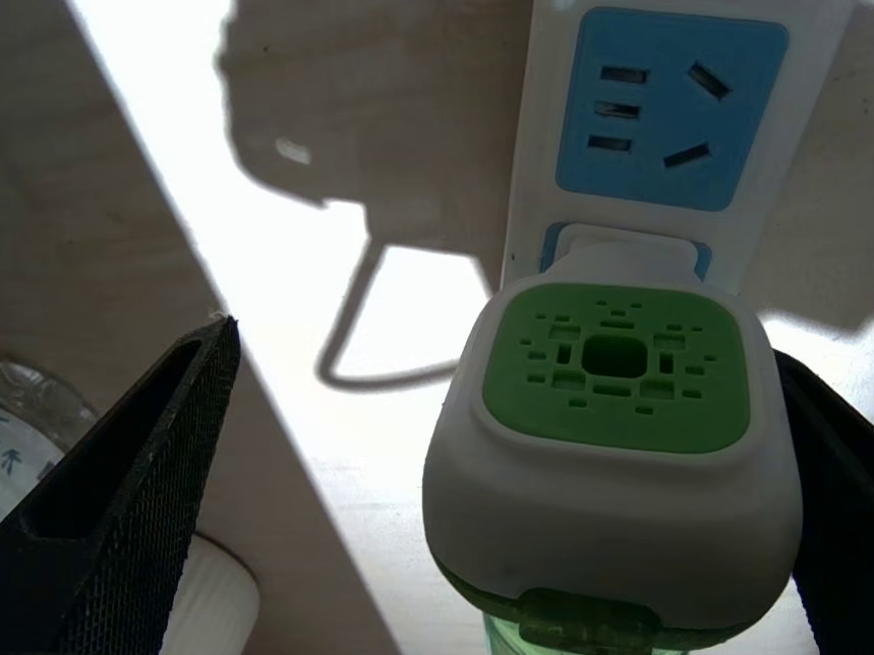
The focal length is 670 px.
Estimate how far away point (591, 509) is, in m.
0.077
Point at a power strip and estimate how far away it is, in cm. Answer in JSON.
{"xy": [669, 82], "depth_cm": 11.4}
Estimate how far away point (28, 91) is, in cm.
17.6
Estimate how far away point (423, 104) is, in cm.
15.7
